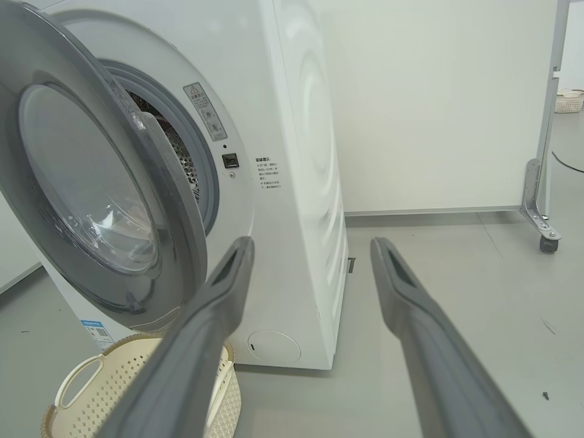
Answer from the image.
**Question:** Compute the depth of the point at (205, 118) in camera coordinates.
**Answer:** 433mm

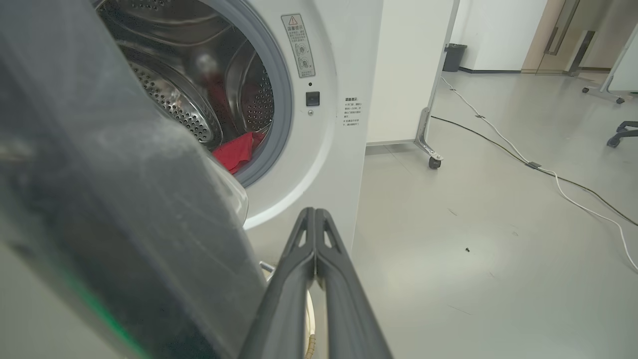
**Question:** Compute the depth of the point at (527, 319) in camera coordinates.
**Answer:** 568mm

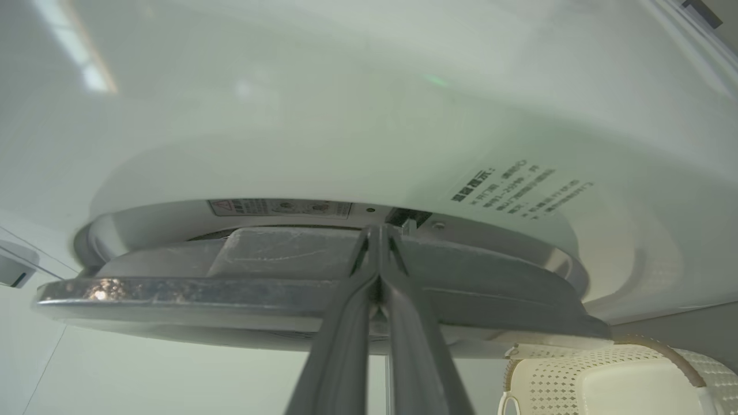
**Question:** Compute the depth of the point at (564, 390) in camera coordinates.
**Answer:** 442mm

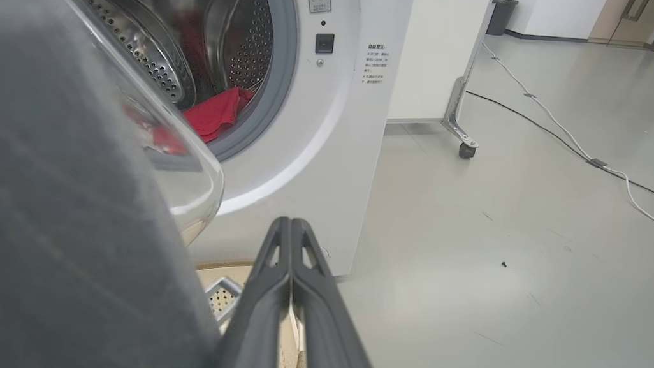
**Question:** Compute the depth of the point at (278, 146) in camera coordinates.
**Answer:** 430mm

